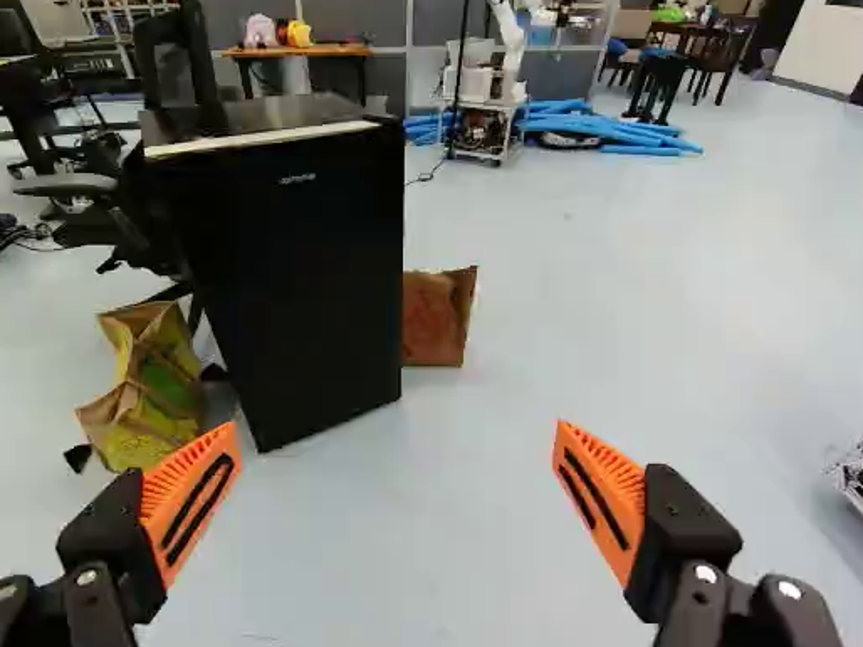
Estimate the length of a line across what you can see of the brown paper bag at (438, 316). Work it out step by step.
Actual size ≈ 31.5 cm
Endpoints: (437, 364), (439, 272)
Size in pixels = √((439 - 437)² + (364 - 272)²) = 92 px
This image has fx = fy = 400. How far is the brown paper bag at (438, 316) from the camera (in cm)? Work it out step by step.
Distance = focal length · actual size / size in pixels = 400 · 31.5 / 92 = 137.0 cm
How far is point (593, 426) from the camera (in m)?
1.213
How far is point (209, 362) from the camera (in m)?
1.418
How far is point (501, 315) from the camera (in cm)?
162.4
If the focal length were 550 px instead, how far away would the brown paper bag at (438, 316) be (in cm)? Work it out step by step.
Distance = focal length · actual size / size in pixels = 550 · 31.5 / 92 = 188.3 cm
